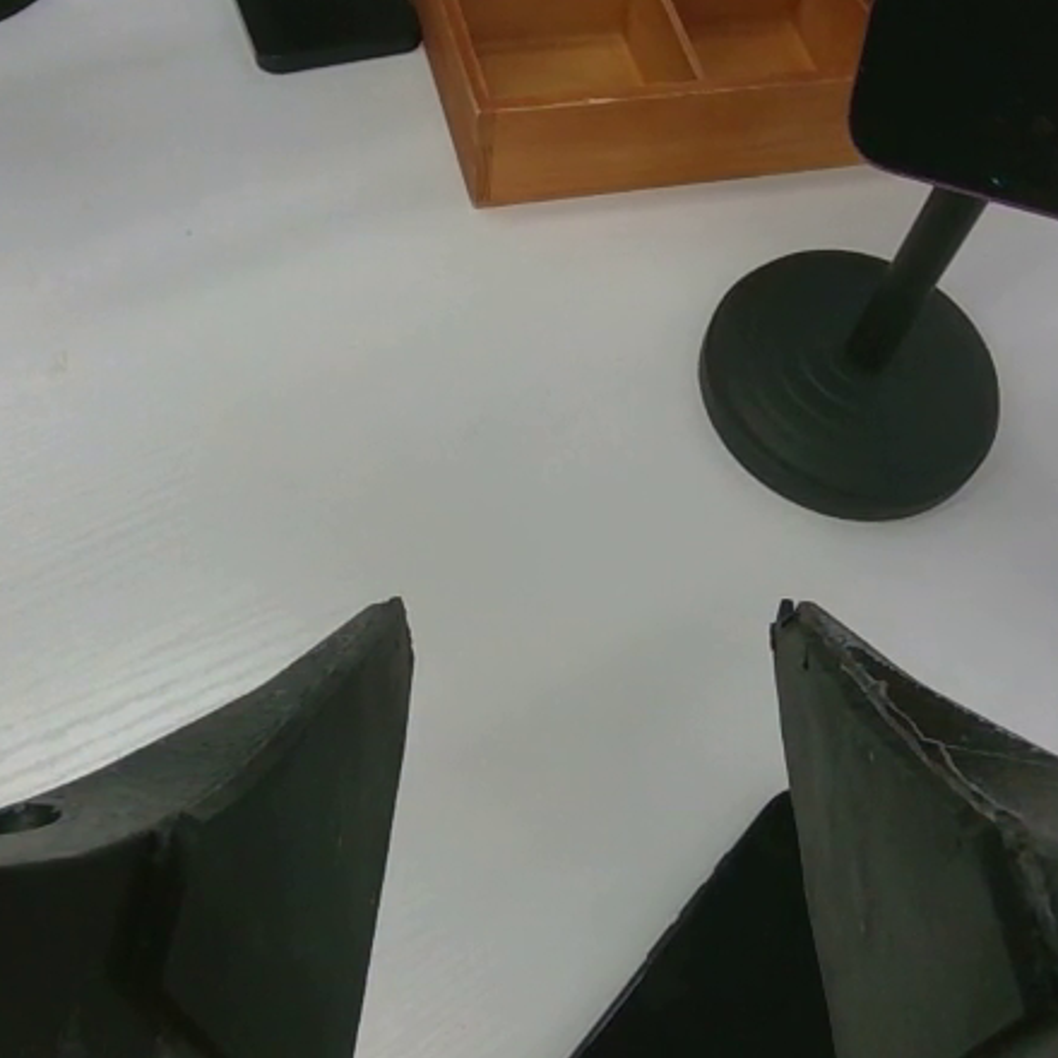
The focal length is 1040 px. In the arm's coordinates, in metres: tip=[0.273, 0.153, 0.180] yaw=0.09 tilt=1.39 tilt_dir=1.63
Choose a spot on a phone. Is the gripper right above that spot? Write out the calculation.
Phone: at (1051, 27)
Going straight down, the gripper lands at: (502, 845)
Error right in the image: about 0.091 m
Error up in the image: about 0.126 m
Image right, in the arm's axes = (cos(yaw), sin(yaw)) = (cos(0.09), sin(0.09)) = (0.996, 0.090)
Image up, in the arm's axes = (-sin(yaw), cos(yaw)) = (-0.090, 0.996)
Move = error right * image right + error up * image up = 0.091 * (0.996, 0.090) + 0.126 * (-0.090, 0.996) = (0.079, 0.134) m
Goal = tip + move = (0.273, 0.153) + (0.079, 0.134) = (0.352, 0.287) m
Length of the move = sqrt(0.079^2 + 0.134^2) = 0.156 m
Lined up (within 0.02 m)? 0.156 >= 0.02, so no
